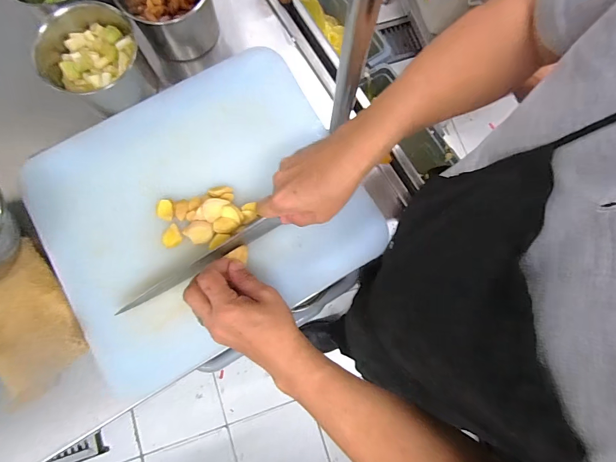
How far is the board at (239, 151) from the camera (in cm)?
44.0
